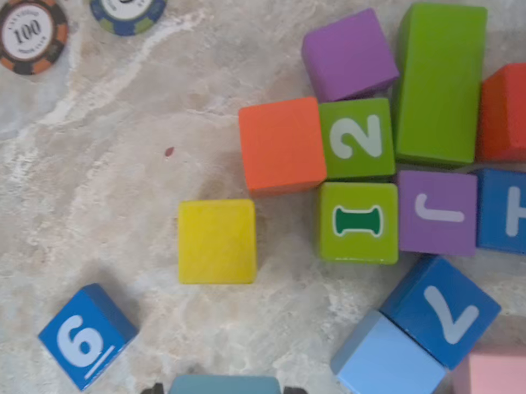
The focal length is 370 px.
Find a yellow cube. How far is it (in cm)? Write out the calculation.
Pixel: (215, 225)
Endpoints: (178, 241), (255, 241)
Apparent size = 255 - 178 = 77 px
True size ≈ 3.0 cm
Depth = focal length * true size / apparent size = 370 * 3.0 / 77 = 14.4 cm
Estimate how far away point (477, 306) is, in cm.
14.0
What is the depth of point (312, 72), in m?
0.162
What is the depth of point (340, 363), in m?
0.148
